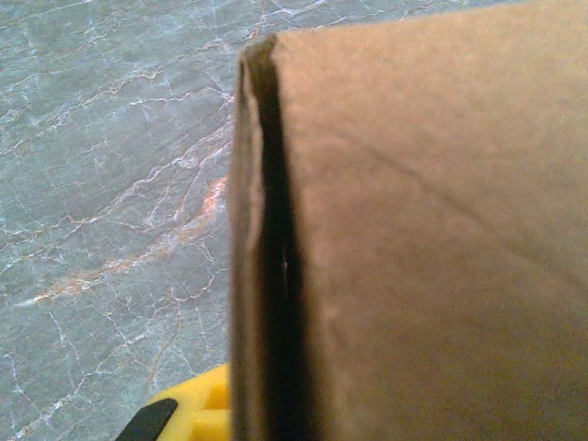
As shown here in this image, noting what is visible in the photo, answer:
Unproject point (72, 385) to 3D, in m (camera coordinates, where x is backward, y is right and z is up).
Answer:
(-0.150, -0.091, -0.069)

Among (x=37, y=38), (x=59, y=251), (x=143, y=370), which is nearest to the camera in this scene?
(x=143, y=370)

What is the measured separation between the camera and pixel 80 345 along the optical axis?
0.514 feet

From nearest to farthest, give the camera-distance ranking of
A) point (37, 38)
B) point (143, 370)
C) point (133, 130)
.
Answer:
point (143, 370) → point (133, 130) → point (37, 38)

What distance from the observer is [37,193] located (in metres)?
0.189

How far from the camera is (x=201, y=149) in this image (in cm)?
19.6

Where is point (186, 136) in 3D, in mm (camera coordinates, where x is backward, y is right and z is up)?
(-200, -57, 47)

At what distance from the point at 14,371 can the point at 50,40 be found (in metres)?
0.204

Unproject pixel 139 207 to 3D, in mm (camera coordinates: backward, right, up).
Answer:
(-183, -76, 7)

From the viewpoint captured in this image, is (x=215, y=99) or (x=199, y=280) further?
(x=215, y=99)

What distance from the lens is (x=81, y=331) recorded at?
15.9 centimetres

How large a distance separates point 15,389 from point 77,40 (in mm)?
208

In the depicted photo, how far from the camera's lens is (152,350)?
15.5 cm

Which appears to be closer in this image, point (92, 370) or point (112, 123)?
point (92, 370)

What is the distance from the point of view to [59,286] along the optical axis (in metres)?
0.168

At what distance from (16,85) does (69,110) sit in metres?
0.044

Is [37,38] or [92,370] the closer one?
[92,370]

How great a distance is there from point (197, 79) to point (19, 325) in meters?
0.158

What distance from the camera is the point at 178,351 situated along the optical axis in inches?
6.08

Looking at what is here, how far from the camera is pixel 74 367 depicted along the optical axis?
15.3 centimetres

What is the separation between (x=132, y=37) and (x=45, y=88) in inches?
2.47

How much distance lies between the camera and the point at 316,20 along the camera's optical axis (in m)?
0.233

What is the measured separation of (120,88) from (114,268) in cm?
11.4
